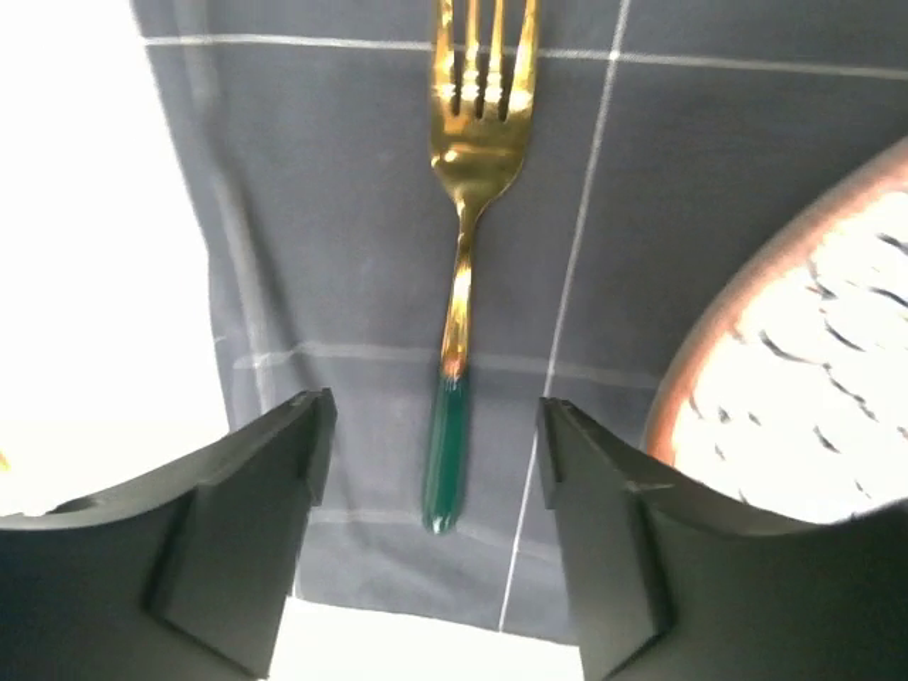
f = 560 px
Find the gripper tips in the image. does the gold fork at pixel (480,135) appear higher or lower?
higher
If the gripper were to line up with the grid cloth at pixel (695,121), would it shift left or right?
right
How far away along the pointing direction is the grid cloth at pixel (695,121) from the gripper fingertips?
41 millimeters
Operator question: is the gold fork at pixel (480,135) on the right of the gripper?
yes
